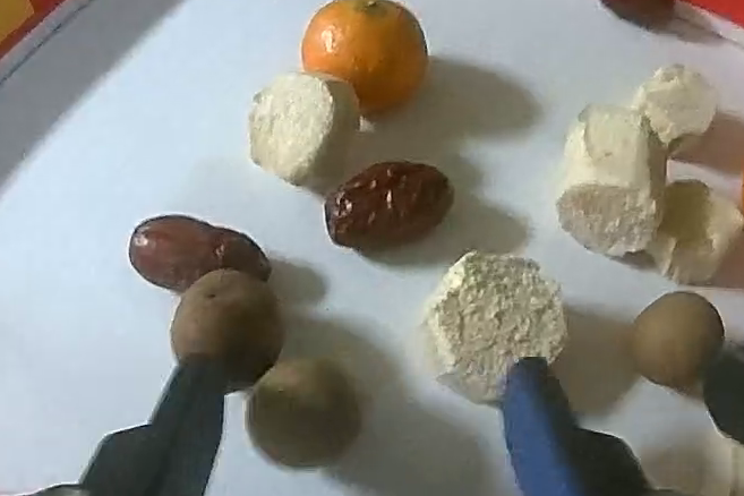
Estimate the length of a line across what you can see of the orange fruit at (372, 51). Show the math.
Actual size: about 3.3 cm
Opposite edges: (318, 11), (418, 85)
Size in pixels = sqrt((418 - 318)^2 + (85 - 11)^2) = 124 px
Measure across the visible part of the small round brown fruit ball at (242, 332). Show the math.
Actual size: about 2.2 cm
Opposite edges: (180, 301), (280, 351)
Size in pixels = sqrt((280 - 180)^2 + (351 - 301)^2) = 112 px
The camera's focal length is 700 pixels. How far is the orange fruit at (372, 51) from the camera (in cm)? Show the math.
Distance from the camera = focal length * actual size / size in pixels = 700 * 3.3 / 124 = 18.6 cm
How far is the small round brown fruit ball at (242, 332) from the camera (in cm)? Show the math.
Distance from the camera = focal length * actual size / size in pixels = 700 * 2.2 / 112 = 13.8 cm
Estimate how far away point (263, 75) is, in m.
0.204
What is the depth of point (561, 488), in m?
0.085
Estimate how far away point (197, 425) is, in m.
0.104
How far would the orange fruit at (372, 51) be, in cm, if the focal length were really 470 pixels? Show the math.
Distance from the camera = focal length * actual size / size in pixels = 470 * 3.3 / 124 = 12.5 cm
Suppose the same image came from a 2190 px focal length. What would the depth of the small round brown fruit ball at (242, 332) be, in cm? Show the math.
Distance from the camera = focal length * actual size / size in pixels = 2190 * 2.2 / 112 = 43.0 cm
